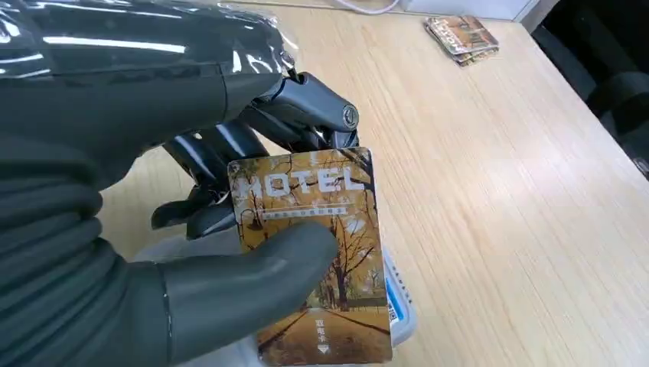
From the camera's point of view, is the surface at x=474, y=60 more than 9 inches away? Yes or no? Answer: Yes.
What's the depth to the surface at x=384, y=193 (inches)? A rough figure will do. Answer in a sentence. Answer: The camera is separated from the surface at x=384, y=193 by 9 inches.
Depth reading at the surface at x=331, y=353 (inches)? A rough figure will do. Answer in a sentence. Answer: The distance from the camera to the surface at x=331, y=353 is 5 inches.
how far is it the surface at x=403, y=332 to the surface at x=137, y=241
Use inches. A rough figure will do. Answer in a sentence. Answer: distance from the surface at x=403, y=332 to the surface at x=137, y=241 is roughly 6 inches
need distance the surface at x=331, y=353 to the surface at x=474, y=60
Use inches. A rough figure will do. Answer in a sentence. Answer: The 3D distance between the surface at x=331, y=353 and the surface at x=474, y=60 comes to 14 inches.
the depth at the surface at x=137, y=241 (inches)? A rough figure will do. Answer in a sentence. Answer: The surface at x=137, y=241 appears at a camera distance of 7 inches.
